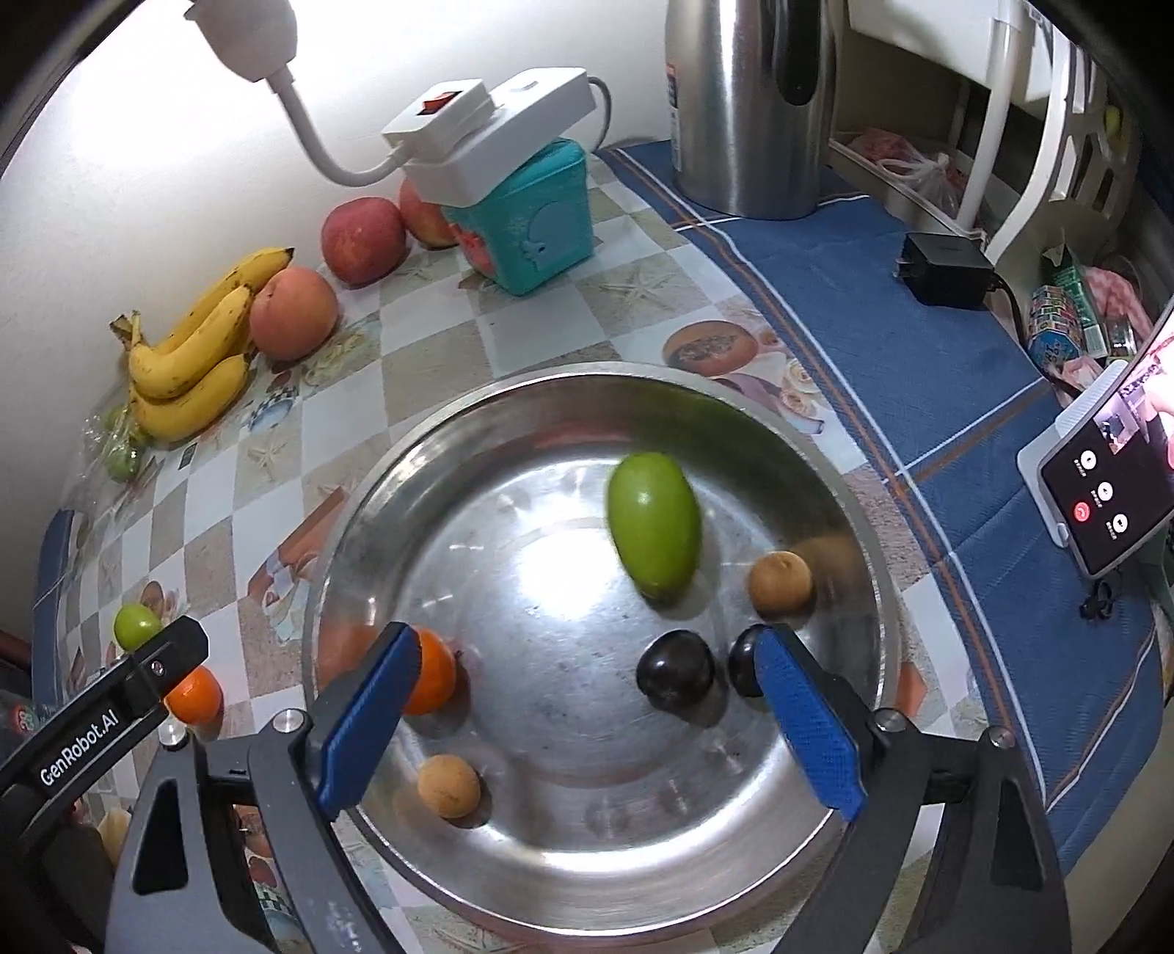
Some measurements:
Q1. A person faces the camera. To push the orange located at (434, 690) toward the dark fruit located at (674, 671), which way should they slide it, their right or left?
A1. left

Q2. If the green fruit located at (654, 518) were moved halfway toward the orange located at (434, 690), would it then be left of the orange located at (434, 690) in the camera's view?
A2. no

